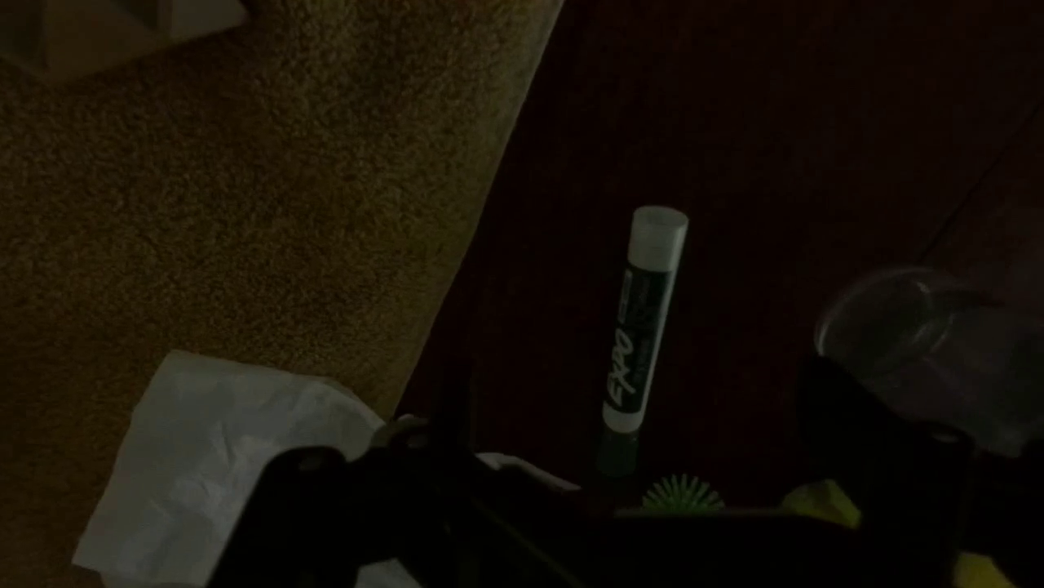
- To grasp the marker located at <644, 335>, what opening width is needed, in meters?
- 0.017 m
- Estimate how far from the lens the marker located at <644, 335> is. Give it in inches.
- 8.5 in
